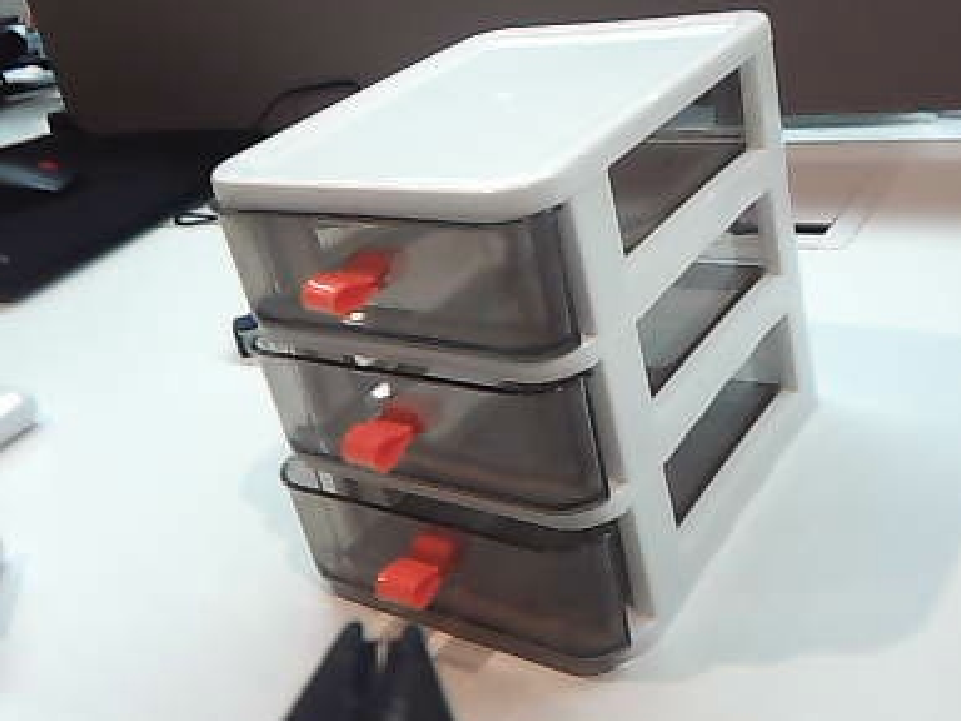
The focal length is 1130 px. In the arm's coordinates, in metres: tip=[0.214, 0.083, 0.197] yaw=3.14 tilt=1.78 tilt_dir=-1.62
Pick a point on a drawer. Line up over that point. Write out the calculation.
Drawer: at (516, 334)
Spot straight below the gripper: below the picture
Error right in the picture ~ 0.001 m
Error up in the picture ~ 0.205 m
Picture right, in the arm's axes = (cos(yaw), sin(yaw)) = (cos(3.14), sin(3.14)) = (-1.000, 0.002)
Picture up, in the arm's axes = (-sin(yaw), cos(yaw)) = (-0.002, -1.000)
Move = error right * picture right + error up * picture up = 0.001 * (-1.000, 0.002) + 0.205 * (-0.002, -1.000) = (-0.001, -0.205) m
New position = tip + move = (0.214, 0.083) + (-0.001, -0.205) = (0.213, -0.122) m
Distance to move = sqrt((-0.001)**2 + (-0.205)**2) = 0.205 m
Lined up to begin with (within 0.02 m)? 0.205 >= 0.02, so no
